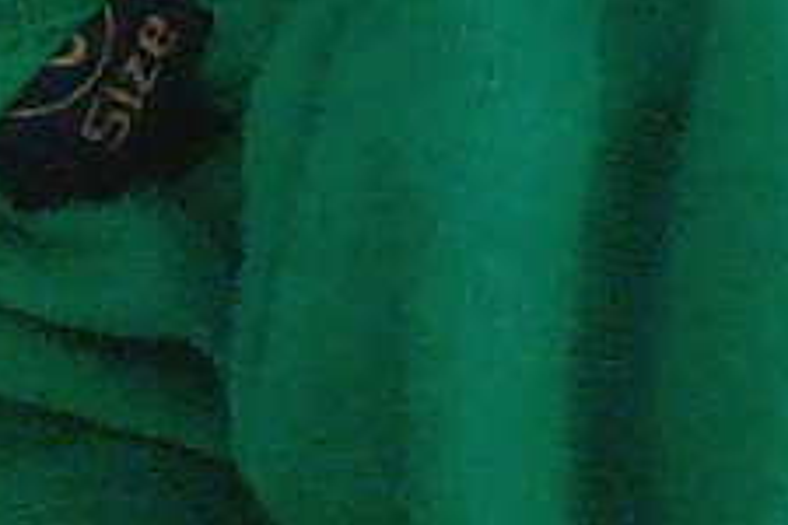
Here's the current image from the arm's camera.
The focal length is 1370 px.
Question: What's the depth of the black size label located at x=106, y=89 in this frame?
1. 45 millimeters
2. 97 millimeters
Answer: 2. 97 millimeters

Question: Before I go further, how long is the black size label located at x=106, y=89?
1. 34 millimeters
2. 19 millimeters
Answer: 2. 19 millimeters

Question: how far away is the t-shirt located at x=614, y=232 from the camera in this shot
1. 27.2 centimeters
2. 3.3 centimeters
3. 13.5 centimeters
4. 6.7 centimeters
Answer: 4. 6.7 centimeters

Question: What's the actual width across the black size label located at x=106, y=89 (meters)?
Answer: 0.013 meters

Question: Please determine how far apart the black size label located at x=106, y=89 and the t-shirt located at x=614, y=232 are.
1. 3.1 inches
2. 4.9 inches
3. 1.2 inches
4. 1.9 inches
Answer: 4. 1.9 inches

